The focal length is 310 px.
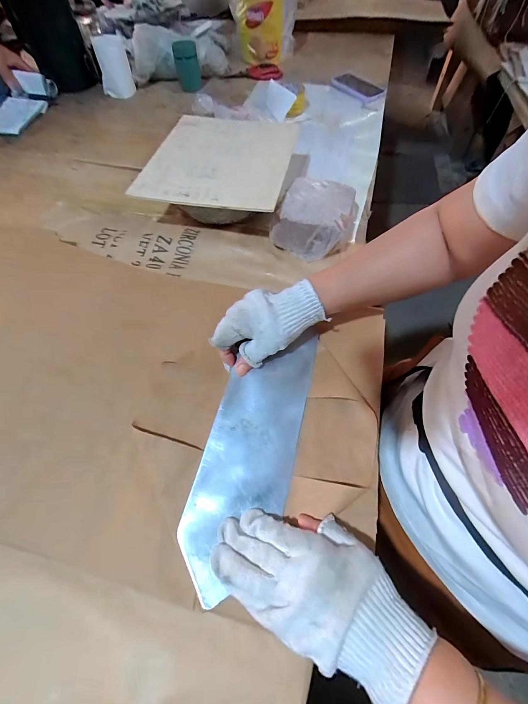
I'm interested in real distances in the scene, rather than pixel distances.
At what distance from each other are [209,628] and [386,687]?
143 millimetres

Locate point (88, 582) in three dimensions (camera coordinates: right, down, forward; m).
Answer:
(-0.163, 0.214, 0.287)

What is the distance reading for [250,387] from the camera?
0.376 metres

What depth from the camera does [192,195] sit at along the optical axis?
49.2 centimetres

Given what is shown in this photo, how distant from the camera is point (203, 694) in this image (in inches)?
9.70

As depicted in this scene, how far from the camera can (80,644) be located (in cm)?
26.6

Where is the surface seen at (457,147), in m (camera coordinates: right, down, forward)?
(1.020, -1.077, 1.624)

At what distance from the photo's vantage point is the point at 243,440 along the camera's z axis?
0.346 m

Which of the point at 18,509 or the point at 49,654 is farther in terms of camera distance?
the point at 18,509

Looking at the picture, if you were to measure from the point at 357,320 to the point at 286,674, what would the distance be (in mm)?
382

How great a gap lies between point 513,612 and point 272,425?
26.8 cm

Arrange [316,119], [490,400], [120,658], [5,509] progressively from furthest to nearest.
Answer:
[316,119], [5,509], [120,658], [490,400]

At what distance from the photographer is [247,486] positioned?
1.057ft

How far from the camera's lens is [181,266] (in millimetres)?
525

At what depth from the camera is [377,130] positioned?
716 millimetres

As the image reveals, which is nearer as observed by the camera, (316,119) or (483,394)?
(483,394)

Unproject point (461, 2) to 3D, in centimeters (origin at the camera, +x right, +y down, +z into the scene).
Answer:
(102.2, -180.9, 159.6)

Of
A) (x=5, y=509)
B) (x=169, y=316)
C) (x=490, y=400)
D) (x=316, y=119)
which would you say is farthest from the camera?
(x=316, y=119)

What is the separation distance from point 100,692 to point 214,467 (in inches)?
7.49

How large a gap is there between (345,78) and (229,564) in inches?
45.51

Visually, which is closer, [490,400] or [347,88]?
[490,400]

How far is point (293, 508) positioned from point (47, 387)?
12.63 inches

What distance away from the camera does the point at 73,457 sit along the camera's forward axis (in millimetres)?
338
